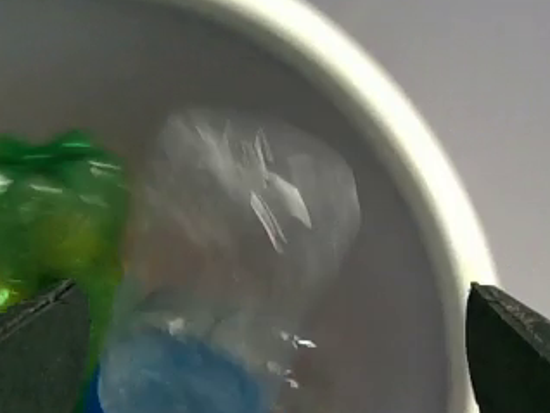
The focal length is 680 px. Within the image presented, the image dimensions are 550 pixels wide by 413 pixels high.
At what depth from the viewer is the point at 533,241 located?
0.554 m

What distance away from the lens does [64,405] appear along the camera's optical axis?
137 mm

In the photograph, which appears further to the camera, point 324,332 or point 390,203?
point 324,332

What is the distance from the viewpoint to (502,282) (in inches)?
23.81

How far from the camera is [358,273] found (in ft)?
0.966

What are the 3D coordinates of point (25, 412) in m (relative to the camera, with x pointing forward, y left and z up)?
(0.117, 0.043, -0.036)

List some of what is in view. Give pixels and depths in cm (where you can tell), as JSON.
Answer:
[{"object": "green bottle", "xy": [38, 206]}, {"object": "bin", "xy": [429, 203], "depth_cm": 26.9}]

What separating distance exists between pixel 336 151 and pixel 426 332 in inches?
3.52

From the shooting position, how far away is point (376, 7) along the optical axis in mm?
428

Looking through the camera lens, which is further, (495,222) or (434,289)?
(495,222)

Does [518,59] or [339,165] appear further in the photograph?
[518,59]

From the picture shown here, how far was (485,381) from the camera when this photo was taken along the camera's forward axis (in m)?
0.131

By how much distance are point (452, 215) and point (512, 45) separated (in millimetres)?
197

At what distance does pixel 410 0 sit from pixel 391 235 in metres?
0.201

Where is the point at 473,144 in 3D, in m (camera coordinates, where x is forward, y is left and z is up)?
(0.491, -0.144, 0.045)

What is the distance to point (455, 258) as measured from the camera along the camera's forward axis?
27.1 cm

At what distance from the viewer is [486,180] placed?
0.516 meters

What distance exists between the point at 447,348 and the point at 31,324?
201 millimetres
